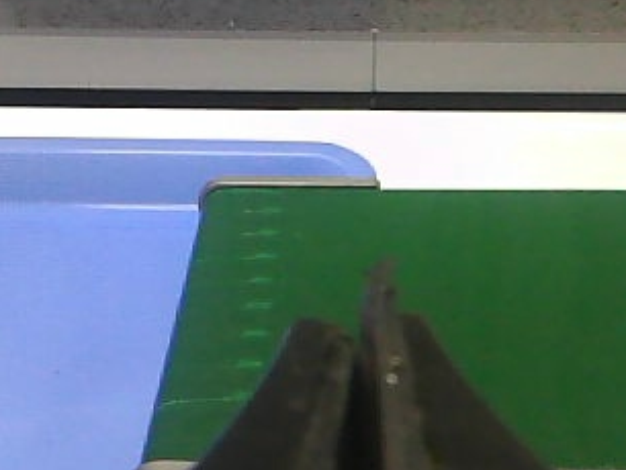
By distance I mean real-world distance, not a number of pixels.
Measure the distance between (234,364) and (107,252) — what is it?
0.564 ft

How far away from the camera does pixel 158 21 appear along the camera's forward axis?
23.15 inches

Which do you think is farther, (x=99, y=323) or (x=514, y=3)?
(x=514, y=3)

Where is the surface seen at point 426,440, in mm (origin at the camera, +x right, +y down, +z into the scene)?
(10, 17, 86)

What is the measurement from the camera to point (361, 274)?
40.1 cm

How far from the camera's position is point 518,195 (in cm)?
43.5

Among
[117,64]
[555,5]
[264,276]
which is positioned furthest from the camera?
[117,64]

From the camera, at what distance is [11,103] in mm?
632

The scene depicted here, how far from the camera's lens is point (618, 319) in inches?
14.80

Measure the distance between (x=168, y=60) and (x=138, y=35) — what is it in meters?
0.023

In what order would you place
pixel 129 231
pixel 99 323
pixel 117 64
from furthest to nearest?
pixel 117 64
pixel 129 231
pixel 99 323

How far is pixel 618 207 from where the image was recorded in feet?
1.400

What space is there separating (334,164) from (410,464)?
0.445 m

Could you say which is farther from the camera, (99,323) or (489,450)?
(99,323)

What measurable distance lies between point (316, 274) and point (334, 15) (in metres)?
0.229

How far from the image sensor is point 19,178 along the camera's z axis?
54.1 cm

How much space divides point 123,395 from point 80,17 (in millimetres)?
252

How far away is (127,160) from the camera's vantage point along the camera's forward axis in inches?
20.97

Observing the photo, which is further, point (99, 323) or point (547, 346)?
point (99, 323)

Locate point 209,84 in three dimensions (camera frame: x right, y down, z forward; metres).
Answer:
(-0.064, -0.093, 0.616)

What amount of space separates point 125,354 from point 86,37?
22.6 centimetres

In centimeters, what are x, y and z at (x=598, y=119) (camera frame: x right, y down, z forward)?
(17.3, -7.0, 59.8)

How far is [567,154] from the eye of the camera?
1.875 feet
